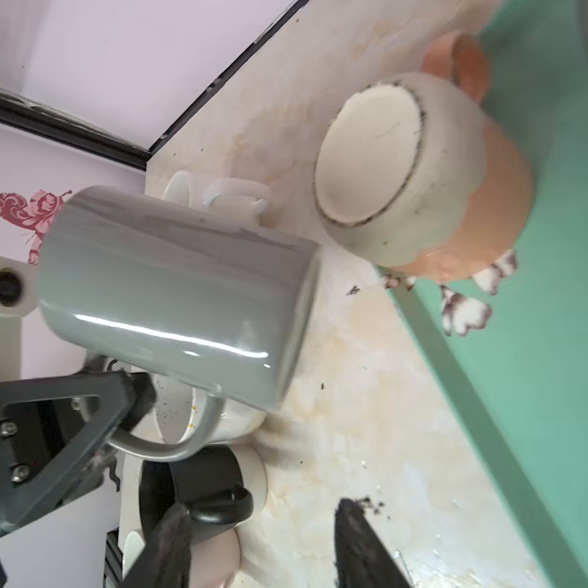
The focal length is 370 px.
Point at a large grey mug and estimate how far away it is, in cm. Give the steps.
Location: (170, 288)
Edge pixels: (39, 298), (294, 367)
Size in the image = √((294 − 39)² + (367 − 298)²) = 264 px
Actual size ≈ 10.6 cm
Depth = focal length × actual size ÷ size in the image = 370 × 10.6 ÷ 264 = 14.9 cm
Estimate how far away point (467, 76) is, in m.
0.205
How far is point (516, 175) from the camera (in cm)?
18.6
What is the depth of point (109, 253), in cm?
14.2
